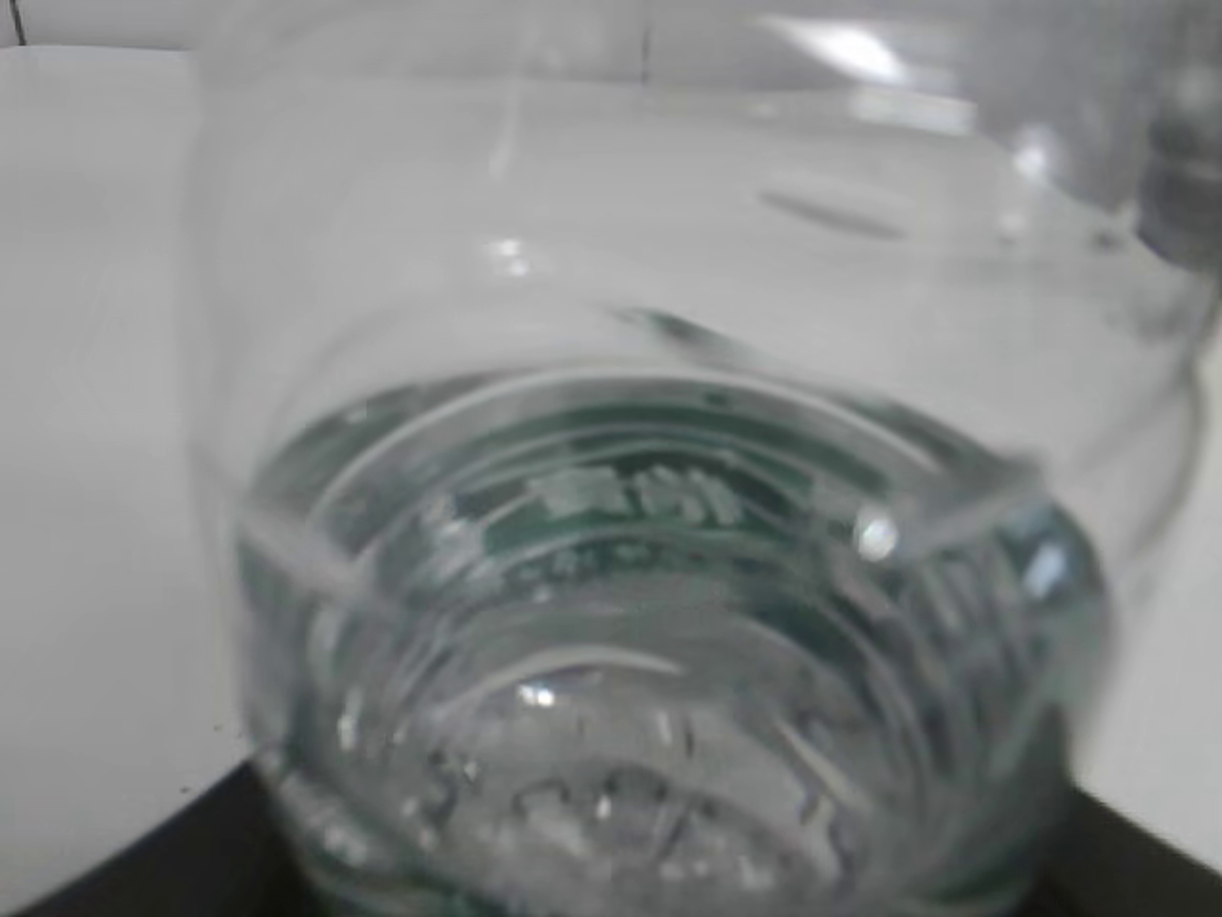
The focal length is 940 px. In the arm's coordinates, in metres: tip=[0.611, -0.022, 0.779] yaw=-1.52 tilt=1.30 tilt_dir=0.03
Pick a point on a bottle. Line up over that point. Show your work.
Bottle: pixel (671, 631)
Spot straight below the gripper: (609, 877)
Offset right in the image ≈ 0.012 m
Offset up in the image ≈ 0.052 m
Image right, in the arm's axes = (cos(yaw), sin(yaw)) = (cos(-1.52), sin(-1.52)) = (0.051, -0.999)
Image up, in the arm's axes = (-sin(yaw), cos(yaw)) = (0.999, 0.051)
Move = offset right · image right + offset up · image up = 0.012 · (0.051, -0.999) + 0.052 · (0.999, 0.051) = (0.053, -0.009) m
Goal = tip + move = (0.611, -0.022) + (0.053, -0.009) = (0.664, -0.031) m
Distance to move = √(0.053² + (-0.009)²) = 0.054 m
Lined up already (within 0.02 m)? 0.054 ≥ 0.02, so no
